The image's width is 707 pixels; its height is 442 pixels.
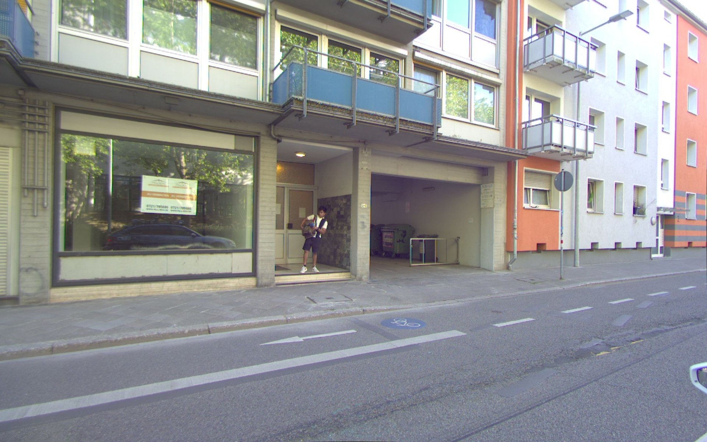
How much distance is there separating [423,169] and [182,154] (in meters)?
6.76

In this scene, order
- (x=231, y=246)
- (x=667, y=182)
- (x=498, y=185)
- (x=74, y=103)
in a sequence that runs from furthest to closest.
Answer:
(x=667, y=182)
(x=498, y=185)
(x=231, y=246)
(x=74, y=103)

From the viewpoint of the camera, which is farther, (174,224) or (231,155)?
(174,224)

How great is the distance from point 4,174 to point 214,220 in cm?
678

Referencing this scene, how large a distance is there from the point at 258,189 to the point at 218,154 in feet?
4.15

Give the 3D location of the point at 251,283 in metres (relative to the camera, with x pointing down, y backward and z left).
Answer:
(1.29, -8.15, 2.36)

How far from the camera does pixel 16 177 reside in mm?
6104

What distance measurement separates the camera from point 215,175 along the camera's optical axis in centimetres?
1243

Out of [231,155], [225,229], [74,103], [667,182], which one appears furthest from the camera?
[667,182]

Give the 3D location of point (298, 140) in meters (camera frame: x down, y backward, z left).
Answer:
(-1.95, -8.92, 1.41)

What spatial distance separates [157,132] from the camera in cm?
722

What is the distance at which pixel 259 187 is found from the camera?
8.12 meters

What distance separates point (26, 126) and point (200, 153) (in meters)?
2.97

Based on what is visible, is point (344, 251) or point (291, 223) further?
point (291, 223)

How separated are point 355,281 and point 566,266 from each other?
8623 mm

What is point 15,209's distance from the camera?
20.0 ft

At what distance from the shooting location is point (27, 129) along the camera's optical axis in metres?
6.15

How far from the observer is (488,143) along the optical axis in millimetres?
10578

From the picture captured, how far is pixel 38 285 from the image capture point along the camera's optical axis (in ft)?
20.5

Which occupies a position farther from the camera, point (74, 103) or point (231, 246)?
point (231, 246)

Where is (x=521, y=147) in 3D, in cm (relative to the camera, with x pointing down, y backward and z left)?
(-249, -1233, -563)

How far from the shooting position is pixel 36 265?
6233 mm

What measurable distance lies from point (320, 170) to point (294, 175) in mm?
813
